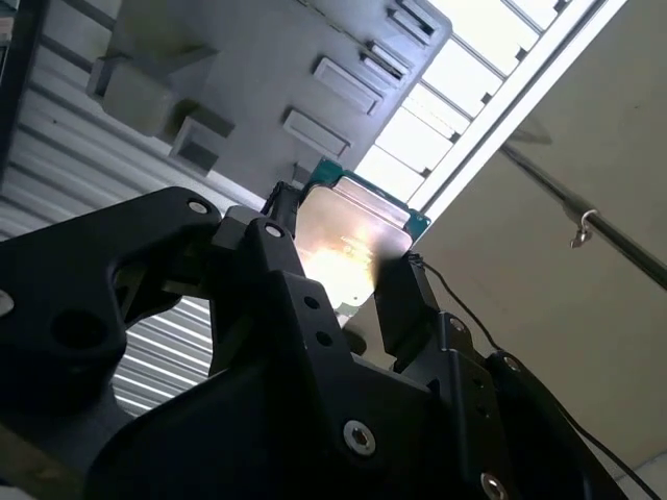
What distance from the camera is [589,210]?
0.493 m

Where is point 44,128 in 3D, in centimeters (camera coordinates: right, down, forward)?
(-24.9, -10.4, 35.3)

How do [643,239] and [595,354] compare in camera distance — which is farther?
[595,354]

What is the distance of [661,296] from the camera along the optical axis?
1.488m

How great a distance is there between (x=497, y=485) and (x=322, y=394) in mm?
33

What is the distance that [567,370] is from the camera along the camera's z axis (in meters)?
1.711

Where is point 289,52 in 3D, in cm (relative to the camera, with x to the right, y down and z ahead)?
(-3.4, -15.4, 32.0)

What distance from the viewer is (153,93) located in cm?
20.4

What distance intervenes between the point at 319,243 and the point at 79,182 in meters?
0.335

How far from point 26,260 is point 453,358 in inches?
3.38

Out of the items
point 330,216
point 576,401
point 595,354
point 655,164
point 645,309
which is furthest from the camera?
point 576,401

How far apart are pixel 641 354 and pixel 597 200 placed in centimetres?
79.4

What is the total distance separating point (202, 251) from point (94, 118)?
32.1cm

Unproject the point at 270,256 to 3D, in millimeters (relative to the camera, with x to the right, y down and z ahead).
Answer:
(-14, 2, 95)

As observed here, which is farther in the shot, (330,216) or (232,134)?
(232,134)

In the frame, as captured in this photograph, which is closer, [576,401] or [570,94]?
[570,94]

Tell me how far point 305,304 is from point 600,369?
6.670 ft

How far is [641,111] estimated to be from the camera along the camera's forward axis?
1162 mm

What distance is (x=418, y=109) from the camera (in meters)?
0.352

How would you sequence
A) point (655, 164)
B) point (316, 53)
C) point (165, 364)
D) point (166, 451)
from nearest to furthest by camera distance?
1. point (166, 451)
2. point (316, 53)
3. point (165, 364)
4. point (655, 164)

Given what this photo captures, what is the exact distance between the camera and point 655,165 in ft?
4.079

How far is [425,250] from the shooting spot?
1396mm

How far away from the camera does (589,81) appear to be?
1115 mm
